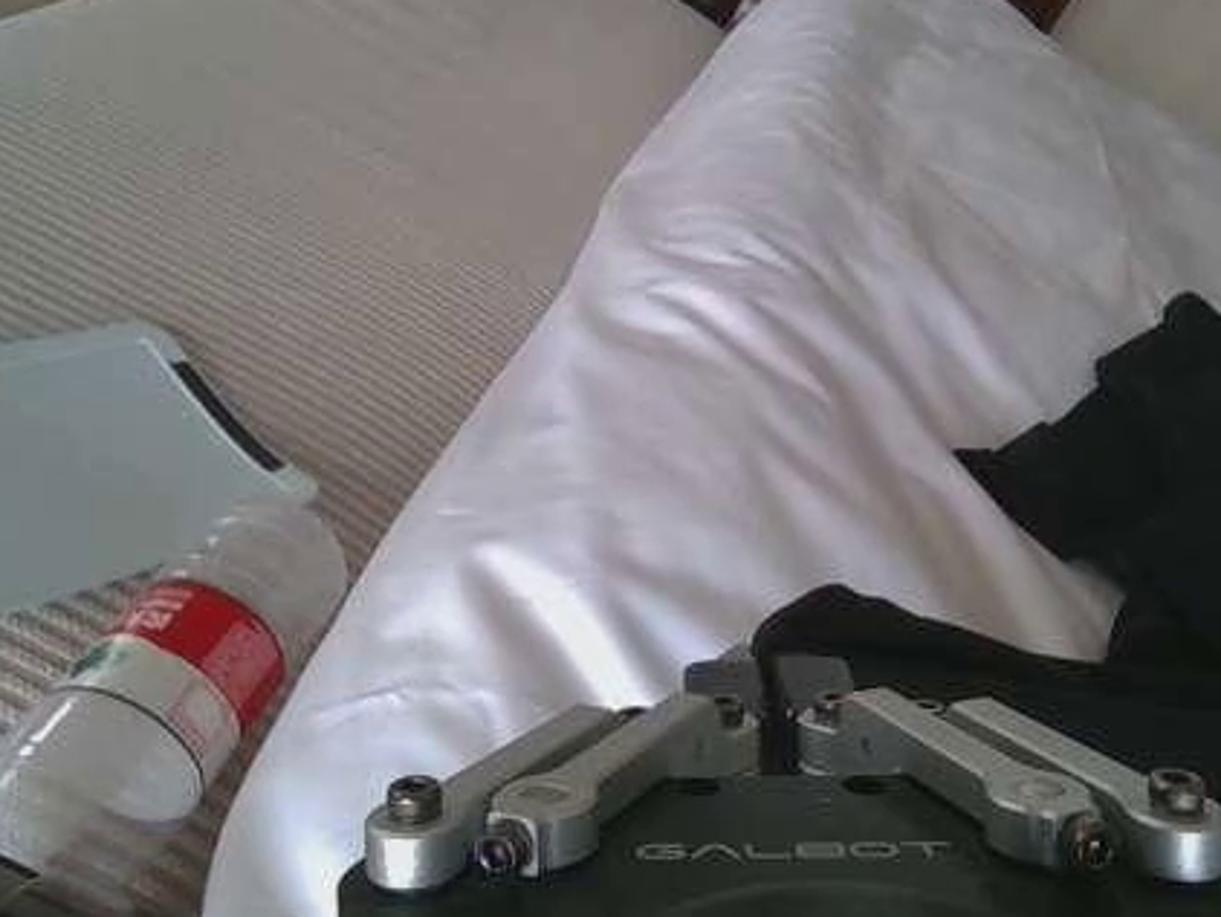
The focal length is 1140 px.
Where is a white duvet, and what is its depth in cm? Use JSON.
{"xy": [881, 241], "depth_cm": 67.7}
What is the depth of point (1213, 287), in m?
0.942
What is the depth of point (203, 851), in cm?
39.9
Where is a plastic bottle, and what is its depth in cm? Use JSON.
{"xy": [108, 762], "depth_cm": 37.0}
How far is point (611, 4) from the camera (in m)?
1.398
